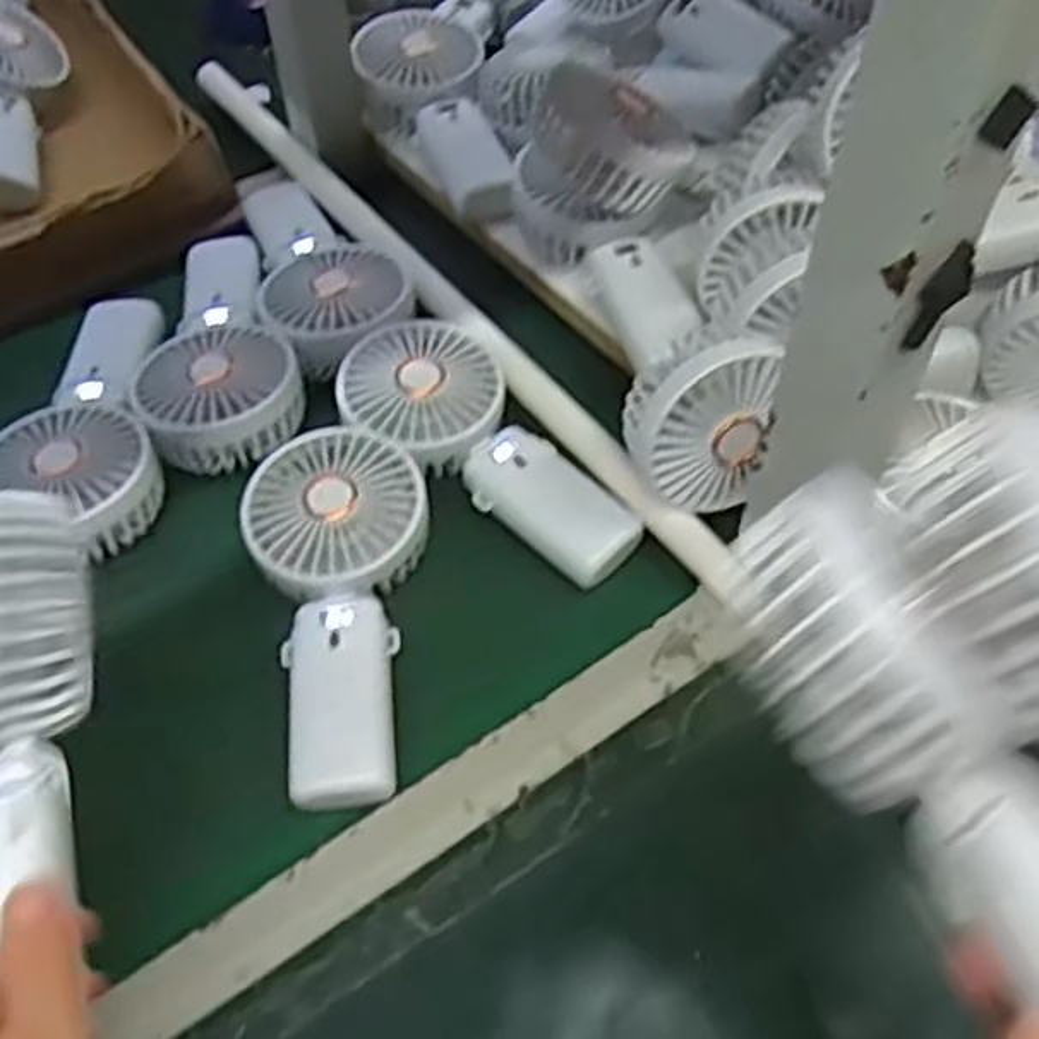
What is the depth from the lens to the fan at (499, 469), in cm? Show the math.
Opposite edges: (356, 343), (640, 542)
Actual size across the line of sight ~ 18.0 cm
Size in pixels = sqrt((640 - 356)**2 + (542 - 343)**2) = 347 px
Focal length ~ 1030 px
Depth = focal length * actual size / size in pixels = 1030 * 18.0 / 347 = 53.4 cm
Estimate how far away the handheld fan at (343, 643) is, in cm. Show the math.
Opposite edges: (316, 428), (384, 801)
Actual size across the line of sight ~ 17.9 cm
Size in pixels = sqrt((384 - 316)**2 + (801 - 428)**2) = 379 px
Depth = focal length * actual size / size in pixels = 1030 * 17.9 / 379 = 48.6 cm
